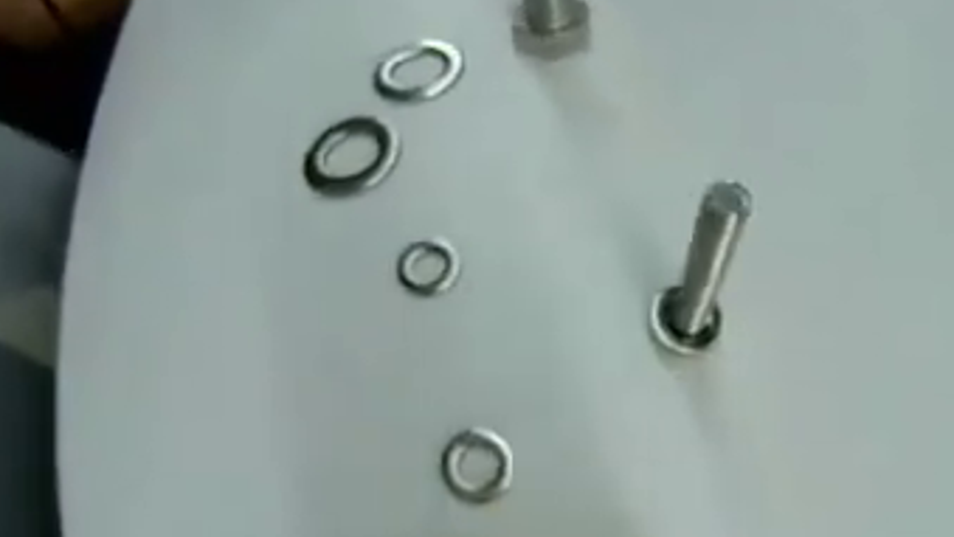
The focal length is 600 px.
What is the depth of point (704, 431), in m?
0.151
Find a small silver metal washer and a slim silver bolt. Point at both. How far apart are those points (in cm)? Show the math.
Small silver metal washer: pixel (477, 442), depth ≈ 15.4 cm
Slim silver bolt: pixel (552, 9), depth ≈ 19.6 cm
Offset across the image ≈ 15.1 cm
Depth offset = 19.6 − 15.4 = 4.2 cm
Straight-line distance = √(offset across the image² + depth offset²) = √(15.1² + 4.2²) = 15.7 cm
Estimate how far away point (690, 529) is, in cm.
14.1
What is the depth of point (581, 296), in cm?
16.9
